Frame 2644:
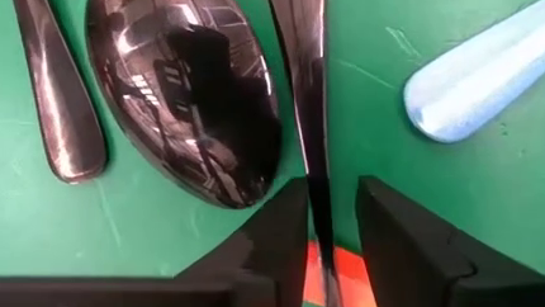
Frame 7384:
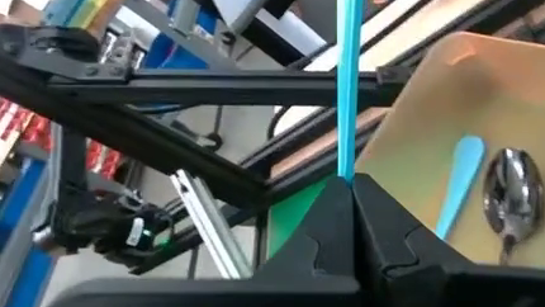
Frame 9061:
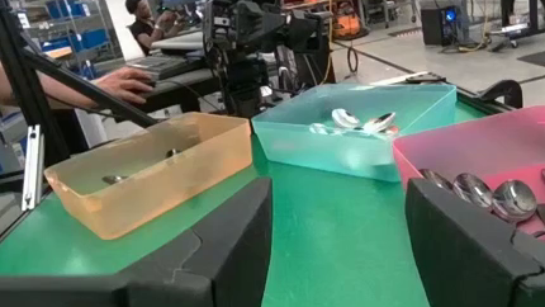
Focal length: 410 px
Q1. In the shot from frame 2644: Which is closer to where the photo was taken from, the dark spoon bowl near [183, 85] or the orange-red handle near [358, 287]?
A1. The dark spoon bowl is closer.

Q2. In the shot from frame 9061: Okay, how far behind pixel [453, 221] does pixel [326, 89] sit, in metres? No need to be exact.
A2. My estimate is 0.66m.

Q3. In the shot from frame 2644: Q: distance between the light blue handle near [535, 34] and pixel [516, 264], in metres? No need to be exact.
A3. Approximately 0.05m.

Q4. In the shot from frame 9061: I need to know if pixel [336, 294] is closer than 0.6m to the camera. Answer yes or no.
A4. yes

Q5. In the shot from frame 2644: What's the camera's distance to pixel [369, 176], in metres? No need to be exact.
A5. It's 0.10m away.

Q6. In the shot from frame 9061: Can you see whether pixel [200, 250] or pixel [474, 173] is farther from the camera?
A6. Pixel [474, 173].

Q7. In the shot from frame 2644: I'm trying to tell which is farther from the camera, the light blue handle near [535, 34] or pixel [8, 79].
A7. The more distant is pixel [8, 79].

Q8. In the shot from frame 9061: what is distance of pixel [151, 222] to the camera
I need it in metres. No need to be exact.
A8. It's 0.56m away.

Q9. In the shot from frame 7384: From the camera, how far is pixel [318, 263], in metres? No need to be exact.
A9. The depth is 0.06m.

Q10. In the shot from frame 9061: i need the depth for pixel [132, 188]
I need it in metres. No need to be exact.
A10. About 0.52m.

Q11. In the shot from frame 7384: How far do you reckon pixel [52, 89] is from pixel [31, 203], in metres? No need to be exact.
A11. That's roughly 2.33m.

